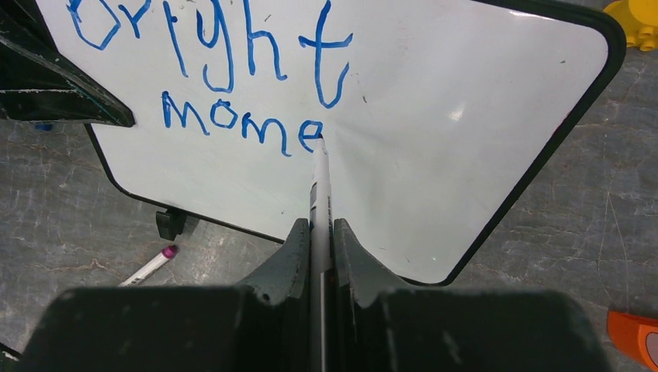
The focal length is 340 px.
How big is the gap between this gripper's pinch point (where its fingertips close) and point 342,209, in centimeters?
9.2

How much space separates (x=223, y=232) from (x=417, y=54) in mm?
233

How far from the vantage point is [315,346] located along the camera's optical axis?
8.6cm

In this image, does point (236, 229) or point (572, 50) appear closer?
point (572, 50)

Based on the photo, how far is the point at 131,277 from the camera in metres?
0.306

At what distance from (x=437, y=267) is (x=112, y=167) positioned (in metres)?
0.274

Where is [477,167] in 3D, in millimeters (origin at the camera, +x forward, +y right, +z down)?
(188, 85, -12)

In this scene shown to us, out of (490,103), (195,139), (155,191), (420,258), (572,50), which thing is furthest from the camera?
(155,191)

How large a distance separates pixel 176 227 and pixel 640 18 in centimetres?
42.4

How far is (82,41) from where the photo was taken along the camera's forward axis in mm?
200

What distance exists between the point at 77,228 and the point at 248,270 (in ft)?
0.564

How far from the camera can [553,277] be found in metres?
0.294

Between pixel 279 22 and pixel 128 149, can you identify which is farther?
pixel 128 149

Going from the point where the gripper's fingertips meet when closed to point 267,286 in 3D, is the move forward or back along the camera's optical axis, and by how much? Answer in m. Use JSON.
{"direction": "back", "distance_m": 0.074}

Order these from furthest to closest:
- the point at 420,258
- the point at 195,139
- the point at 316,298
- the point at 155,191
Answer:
the point at 155,191, the point at 420,258, the point at 195,139, the point at 316,298

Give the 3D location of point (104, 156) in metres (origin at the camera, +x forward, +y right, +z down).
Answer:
(0.269, -0.181, -0.025)

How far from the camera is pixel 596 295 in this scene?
0.291 meters

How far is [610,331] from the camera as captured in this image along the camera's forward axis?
0.287 metres

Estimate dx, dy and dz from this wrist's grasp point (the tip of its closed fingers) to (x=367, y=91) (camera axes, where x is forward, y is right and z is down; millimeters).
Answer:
(25, 22, -68)

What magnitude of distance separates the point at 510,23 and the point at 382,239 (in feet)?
0.523

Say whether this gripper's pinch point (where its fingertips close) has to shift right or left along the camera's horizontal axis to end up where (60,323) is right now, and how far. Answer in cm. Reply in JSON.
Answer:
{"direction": "left", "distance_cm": 2.4}

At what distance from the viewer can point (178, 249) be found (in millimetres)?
314

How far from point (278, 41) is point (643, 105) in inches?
12.99

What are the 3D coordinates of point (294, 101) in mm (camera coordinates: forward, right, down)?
(191, -19, -49)

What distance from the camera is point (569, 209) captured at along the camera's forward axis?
295 millimetres

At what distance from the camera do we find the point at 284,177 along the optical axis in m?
0.234

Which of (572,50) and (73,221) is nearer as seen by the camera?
(572,50)
